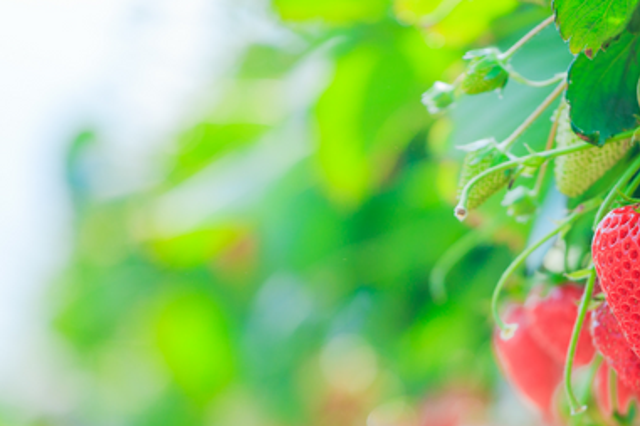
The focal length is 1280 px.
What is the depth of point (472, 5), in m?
0.51
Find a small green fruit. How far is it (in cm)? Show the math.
Pixel: (582, 160)
Endpoints: (565, 104), (588, 187)
Apparent size = √((588 - 565)² + (187 - 104)²) = 86 px
Physical size ≈ 2.4 cm
Distance = focal length · physical size / apparent size = 1280 · 2.4 / 86 = 35.7 cm
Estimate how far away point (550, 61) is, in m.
0.42
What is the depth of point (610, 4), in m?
0.33
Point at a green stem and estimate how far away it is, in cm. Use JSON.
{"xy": [521, 161], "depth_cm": 34.3}
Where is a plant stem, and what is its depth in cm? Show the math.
Pixel: (577, 342)
Endpoints: (571, 413), (590, 267)
Apparent size = √((590 - 571)² + (413 - 267)²) = 147 px
Physical size ≈ 4.1 cm
Distance = focal length · physical size / apparent size = 1280 · 4.1 / 147 = 35.7 cm
